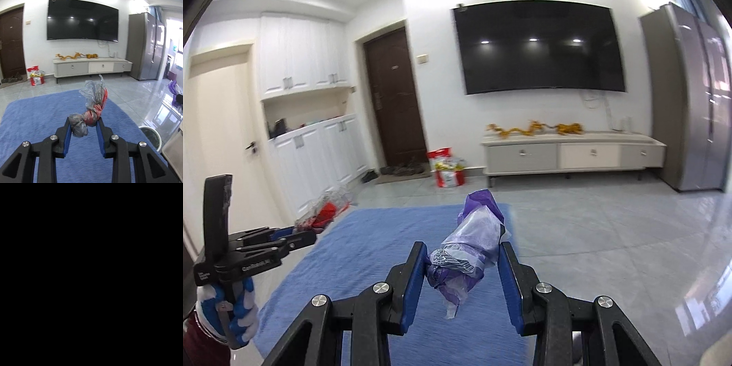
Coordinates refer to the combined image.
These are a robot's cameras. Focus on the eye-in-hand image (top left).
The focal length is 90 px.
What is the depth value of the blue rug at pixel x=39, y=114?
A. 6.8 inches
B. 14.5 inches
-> B
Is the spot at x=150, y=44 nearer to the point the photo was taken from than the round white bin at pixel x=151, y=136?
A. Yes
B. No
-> B
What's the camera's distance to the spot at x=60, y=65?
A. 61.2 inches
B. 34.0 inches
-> A
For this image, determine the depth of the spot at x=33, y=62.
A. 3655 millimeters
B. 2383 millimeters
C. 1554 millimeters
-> C
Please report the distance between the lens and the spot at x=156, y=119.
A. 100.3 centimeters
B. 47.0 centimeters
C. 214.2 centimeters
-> A
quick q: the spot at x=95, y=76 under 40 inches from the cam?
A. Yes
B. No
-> B
